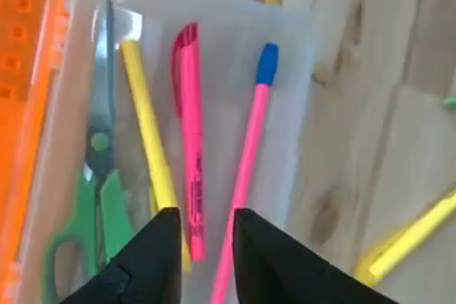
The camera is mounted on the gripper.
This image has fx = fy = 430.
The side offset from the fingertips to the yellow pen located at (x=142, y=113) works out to 28 mm to the left.
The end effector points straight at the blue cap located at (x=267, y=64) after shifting 45 mm to the right and 20 mm up.
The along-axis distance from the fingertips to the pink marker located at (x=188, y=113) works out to 144 mm.
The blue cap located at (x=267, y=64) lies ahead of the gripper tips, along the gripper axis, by 161 mm.
